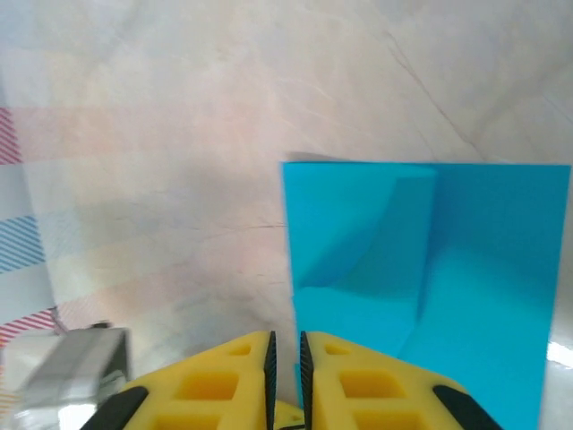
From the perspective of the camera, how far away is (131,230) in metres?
0.285

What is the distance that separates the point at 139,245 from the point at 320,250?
0.188 m

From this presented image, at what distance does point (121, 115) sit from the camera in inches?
9.88

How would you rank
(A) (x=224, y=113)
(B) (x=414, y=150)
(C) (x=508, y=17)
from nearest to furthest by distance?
(C) (x=508, y=17)
(B) (x=414, y=150)
(A) (x=224, y=113)

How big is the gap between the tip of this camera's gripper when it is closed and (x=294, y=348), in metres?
0.086

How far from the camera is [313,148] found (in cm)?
13.8

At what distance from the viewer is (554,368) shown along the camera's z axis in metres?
0.096

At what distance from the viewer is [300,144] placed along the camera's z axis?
0.142m

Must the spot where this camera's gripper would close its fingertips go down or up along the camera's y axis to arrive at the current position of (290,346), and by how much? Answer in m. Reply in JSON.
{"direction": "down", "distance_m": 0.030}

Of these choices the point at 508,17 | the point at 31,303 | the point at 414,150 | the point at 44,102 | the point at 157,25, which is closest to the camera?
the point at 508,17

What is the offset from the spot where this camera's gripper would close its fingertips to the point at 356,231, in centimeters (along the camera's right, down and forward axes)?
(2.6, -2.9, 3.9)

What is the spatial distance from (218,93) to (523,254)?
5.58 inches

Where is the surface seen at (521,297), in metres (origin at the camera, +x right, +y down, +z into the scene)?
(0.067, 0.023, 0.098)

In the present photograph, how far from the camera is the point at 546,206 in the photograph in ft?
0.293

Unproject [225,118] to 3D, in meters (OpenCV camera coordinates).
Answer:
(-0.028, -0.048, 0.171)

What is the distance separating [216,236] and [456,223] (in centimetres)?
13.0

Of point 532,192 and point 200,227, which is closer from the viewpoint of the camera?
point 532,192

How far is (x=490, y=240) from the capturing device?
10.0 cm

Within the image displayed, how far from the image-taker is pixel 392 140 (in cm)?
11.5

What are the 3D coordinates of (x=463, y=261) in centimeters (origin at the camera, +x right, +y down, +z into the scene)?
(5.5, 1.4, 10.7)

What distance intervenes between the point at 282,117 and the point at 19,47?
420 millimetres

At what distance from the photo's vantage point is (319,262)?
149mm

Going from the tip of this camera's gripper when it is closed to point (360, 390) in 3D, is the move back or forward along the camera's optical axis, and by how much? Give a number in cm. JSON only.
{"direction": "back", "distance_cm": 2.2}

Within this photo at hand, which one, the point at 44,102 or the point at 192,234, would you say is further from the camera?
the point at 44,102

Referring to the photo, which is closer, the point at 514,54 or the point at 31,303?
the point at 514,54

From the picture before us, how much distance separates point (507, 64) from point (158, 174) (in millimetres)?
200

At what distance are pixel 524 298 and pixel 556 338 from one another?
1.2 cm
